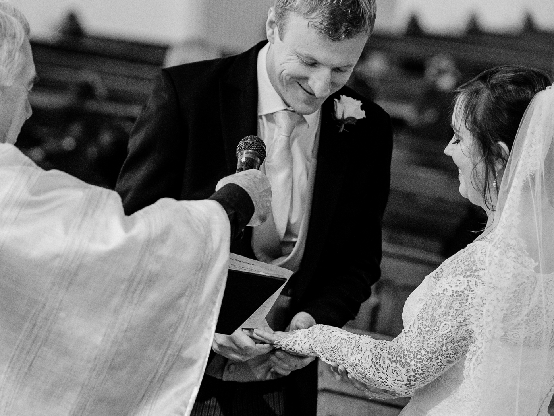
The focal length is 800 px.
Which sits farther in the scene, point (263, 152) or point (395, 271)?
point (395, 271)

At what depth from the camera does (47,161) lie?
222 inches

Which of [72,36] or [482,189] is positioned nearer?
[482,189]

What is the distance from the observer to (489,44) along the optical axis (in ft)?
16.8

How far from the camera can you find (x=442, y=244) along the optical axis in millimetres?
5101

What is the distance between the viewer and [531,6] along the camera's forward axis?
5.06 meters

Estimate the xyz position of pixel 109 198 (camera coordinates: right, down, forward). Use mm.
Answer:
(-403, -23, 1919)

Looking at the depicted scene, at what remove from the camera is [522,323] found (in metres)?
2.15

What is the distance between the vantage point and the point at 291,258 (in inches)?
102

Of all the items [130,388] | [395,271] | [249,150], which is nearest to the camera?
[130,388]

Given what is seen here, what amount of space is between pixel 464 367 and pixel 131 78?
159 inches

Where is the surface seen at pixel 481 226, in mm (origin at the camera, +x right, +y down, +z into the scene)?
(1247, 113, 4895)

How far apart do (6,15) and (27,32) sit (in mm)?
81

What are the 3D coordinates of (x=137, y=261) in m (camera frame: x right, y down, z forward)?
(-0.33, 0.13, 1.89)

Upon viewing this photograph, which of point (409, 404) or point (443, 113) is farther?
point (443, 113)

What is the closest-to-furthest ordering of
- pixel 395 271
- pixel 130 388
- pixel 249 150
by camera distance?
pixel 130 388 → pixel 249 150 → pixel 395 271

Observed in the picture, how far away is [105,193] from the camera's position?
1922 millimetres

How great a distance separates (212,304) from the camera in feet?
6.58

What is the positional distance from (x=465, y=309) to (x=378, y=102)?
10.3 feet

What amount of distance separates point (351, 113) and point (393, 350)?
0.84 m

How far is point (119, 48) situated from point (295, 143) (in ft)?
11.0

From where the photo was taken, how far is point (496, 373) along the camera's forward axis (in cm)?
217

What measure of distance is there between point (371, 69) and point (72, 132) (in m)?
2.15
